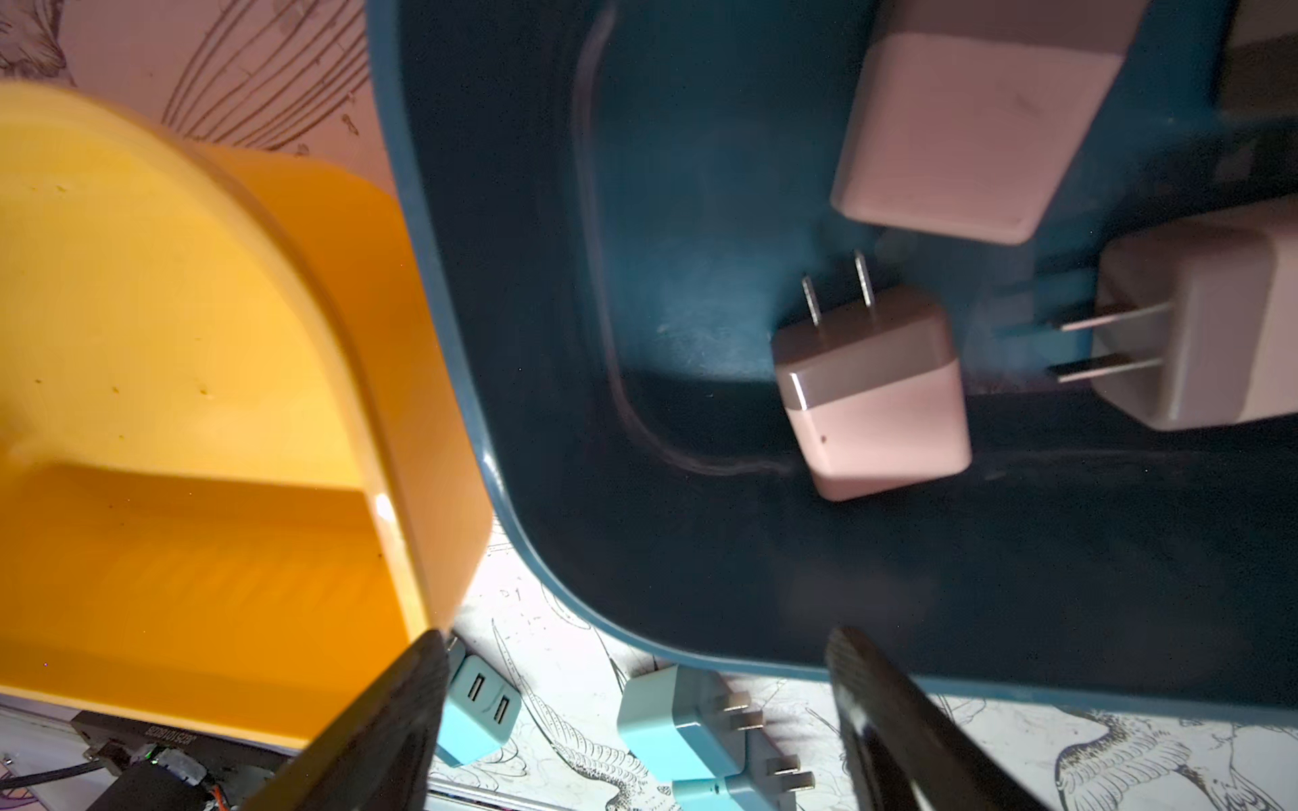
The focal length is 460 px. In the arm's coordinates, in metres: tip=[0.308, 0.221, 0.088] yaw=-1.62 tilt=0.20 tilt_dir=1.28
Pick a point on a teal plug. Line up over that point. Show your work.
Teal plug: pixel (768, 764)
Going straight down, the gripper lands at: (682, 473)
Gap right in the image ~ 0.046 m
Gap up in the image ~ -0.147 m
Image right, in the arm's axes = (cos(yaw), sin(yaw)) = (cos(-1.62), sin(-1.62)) = (-0.049, -0.999)
Image up, in the arm's axes = (-sin(yaw), cos(yaw)) = (0.999, -0.049)
Move = gap right * image right + gap up * image up = 0.046 * (-0.049, -0.999) + (-0.147) * (0.999, -0.049) = (-0.149, -0.039) m
Target = tip + move = (0.308, 0.221) + (-0.149, -0.039) = (0.159, 0.182) m
Distance to move = sqrt((-0.149)**2 + (-0.039)**2) = 0.154 m
Lined up already (within 0.02 m)? 0.154 >= 0.02, so no
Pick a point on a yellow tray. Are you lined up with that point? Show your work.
Yellow tray: pixel (245, 511)
Going straight down, the gripper lands at: (682, 473)
Gap right in the image ~ -0.191 m
Gap up in the image ~ -0.040 m
Image right, in the arm's axes = (cos(yaw), sin(yaw)) = (cos(-1.62), sin(-1.62)) = (-0.049, -0.999)
Image up, in the arm's axes = (-sin(yaw), cos(yaw)) = (0.999, -0.049)
Move = gap right * image right + gap up * image up = -0.191 * (-0.049, -0.999) + (-0.040) * (0.999, -0.049) = (-0.031, 0.193) m
Target = tip + move = (0.308, 0.221) + (-0.031, 0.193) = (0.277, 0.414) m
Distance to move = sqrt((-0.031)**2 + 0.193**2) = 0.195 m
Lined up (within 0.02 m)? 0.195 >= 0.02, so no
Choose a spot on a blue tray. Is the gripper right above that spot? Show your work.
Blue tray: pixel (615, 144)
Going straight down, the gripper lands at: (682, 473)
Gap right in the image ~ -0.024 m
Gap up in the image ~ 0.094 m
Image right, in the arm's axes = (cos(yaw), sin(yaw)) = (cos(-1.62), sin(-1.62)) = (-0.049, -0.999)
Image up, in the arm's axes = (-sin(yaw), cos(yaw)) = (0.999, -0.049)
Move = gap right * image right + gap up * image up = -0.024 * (-0.049, -0.999) + 0.094 * (0.999, -0.049) = (0.095, 0.019) m
Target = tip + move = (0.308, 0.221) + (0.095, 0.019) = (0.403, 0.240) m
Distance to move = sqrt(0.095**2 + 0.019**2) = 0.097 m
Lined up (within 0.02 m)? 0.097 >= 0.02, so no
